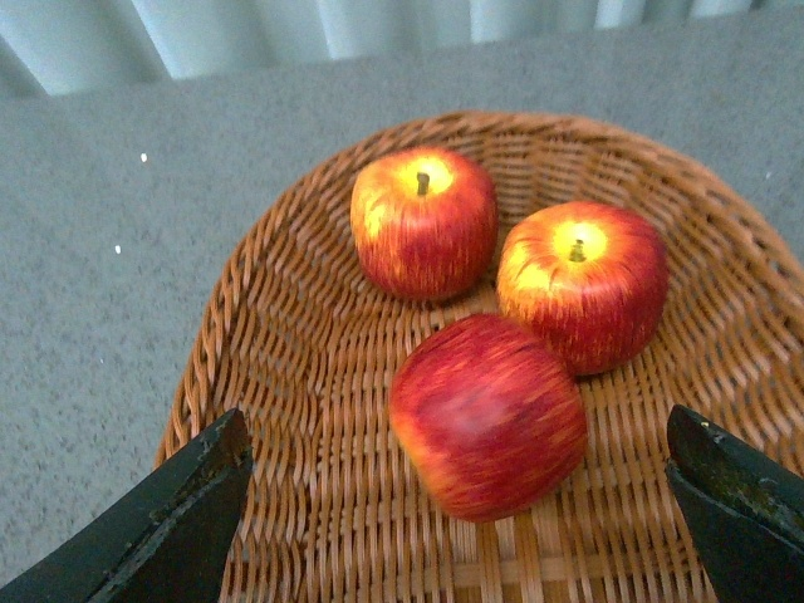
- Estimate the camera's range to the apple at pixel (486,413). Report lengths in meters.
- approximately 0.155 m
- With the gripper opened to 0.03 m, will the apple at pixel (486,413) fit between the fingers?
- nope
- What depth does the camera see the wicker basket at? Report lengths in meters.
- approximately 0.248 m
